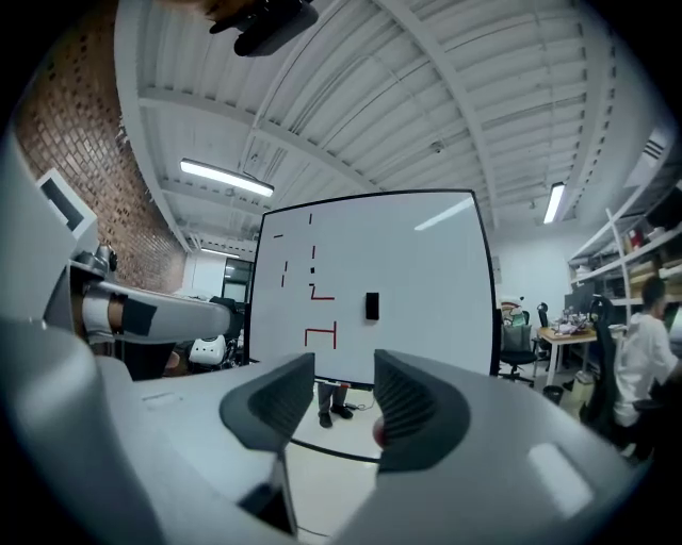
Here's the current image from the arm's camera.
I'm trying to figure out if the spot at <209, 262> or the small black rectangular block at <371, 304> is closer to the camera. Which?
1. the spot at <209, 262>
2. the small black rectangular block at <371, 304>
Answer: 2
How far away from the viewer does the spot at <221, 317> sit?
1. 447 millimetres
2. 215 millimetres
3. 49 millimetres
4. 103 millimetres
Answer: 4
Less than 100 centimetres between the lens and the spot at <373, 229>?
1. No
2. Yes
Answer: 2
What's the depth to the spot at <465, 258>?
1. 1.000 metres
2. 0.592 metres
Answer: 2
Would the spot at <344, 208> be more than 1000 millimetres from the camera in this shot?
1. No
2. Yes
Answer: 1
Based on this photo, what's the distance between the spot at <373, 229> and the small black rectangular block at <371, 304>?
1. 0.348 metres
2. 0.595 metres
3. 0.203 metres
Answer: 1
